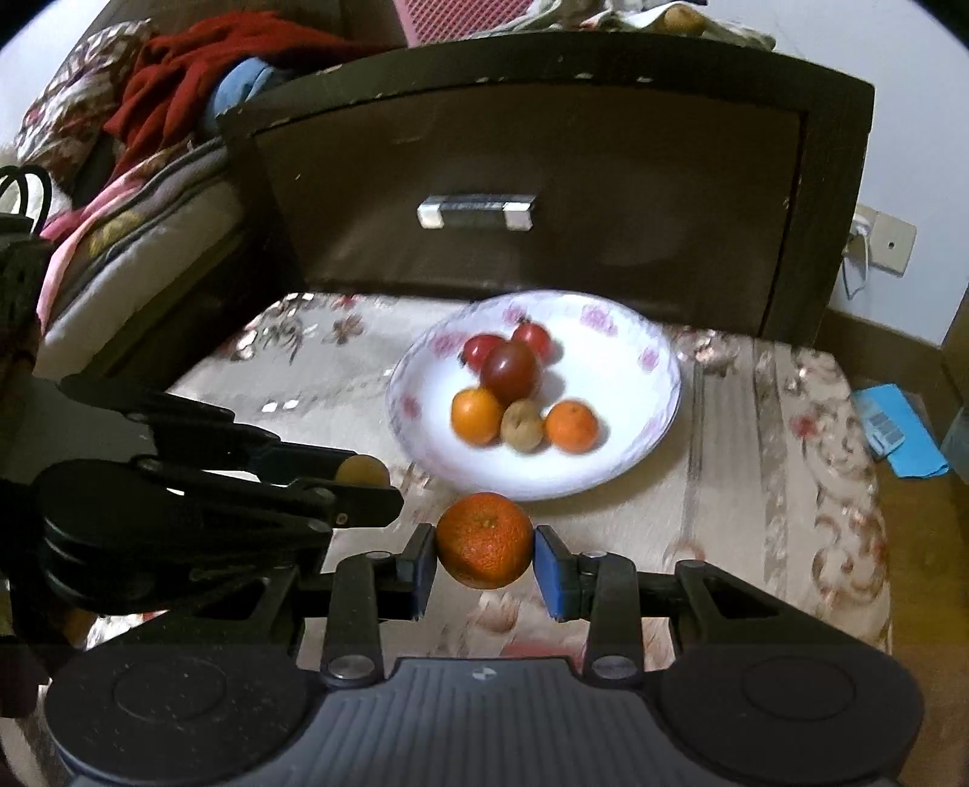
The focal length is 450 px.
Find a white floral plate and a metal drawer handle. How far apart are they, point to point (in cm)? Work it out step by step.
White floral plate: at (617, 362), depth ~ 29.7 cm
Metal drawer handle: at (482, 211), depth ~ 30.1 cm
Difference across the image ~ 14.6 cm
Depth difference = 30.1 - 29.7 = 0.4 cm
Total distance = sqrt(difference across the image**2 + depth difference**2) = sqrt(14.6**2 + 0.4**2) = 14.6 cm
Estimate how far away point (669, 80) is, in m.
0.193
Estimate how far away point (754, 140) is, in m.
0.199
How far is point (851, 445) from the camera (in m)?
0.228
